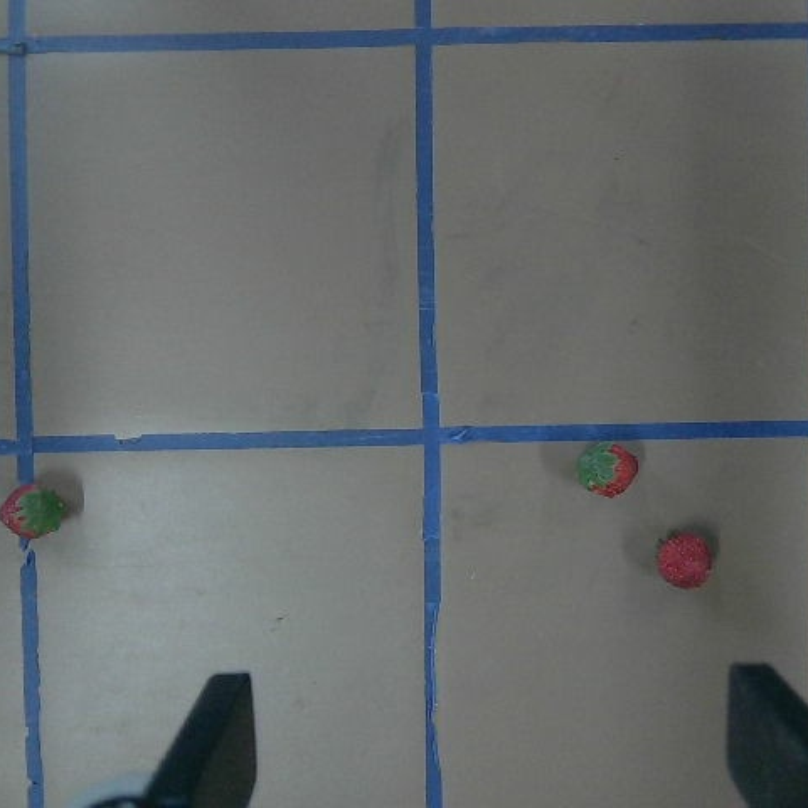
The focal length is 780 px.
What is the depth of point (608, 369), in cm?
46.6
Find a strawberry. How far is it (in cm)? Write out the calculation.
Position in the image: (32, 512)
Edges: (10, 493), (55, 529)
Size in the image = √((55 − 10)² + (529 − 493)²) = 58 px
Real size ≈ 3.1 cm
Depth = focal length × real size / size in the image = 780 × 3.1 / 58 = 41.7 cm
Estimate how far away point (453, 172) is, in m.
0.460
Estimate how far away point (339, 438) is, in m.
0.466
